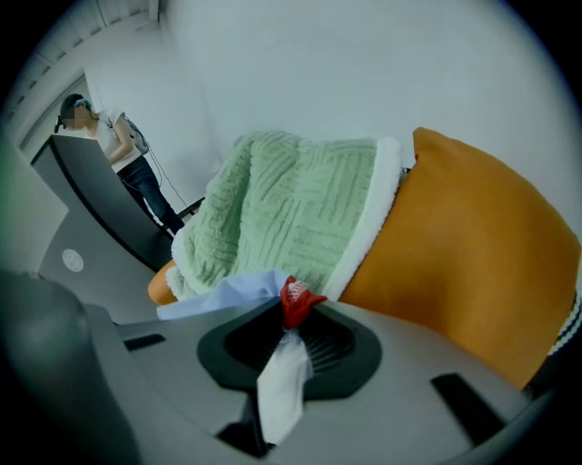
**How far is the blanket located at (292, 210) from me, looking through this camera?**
The blanket located at (292, 210) has a depth from the camera of 184 millimetres.

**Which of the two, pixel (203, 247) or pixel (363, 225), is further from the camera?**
Of the pair pixel (203, 247) and pixel (363, 225), the one farther out is pixel (203, 247).

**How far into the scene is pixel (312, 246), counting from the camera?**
The picture puts pixel (312, 246) at a depth of 165 millimetres.

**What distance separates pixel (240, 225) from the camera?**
Pixel (240, 225) is at a depth of 222 millimetres.

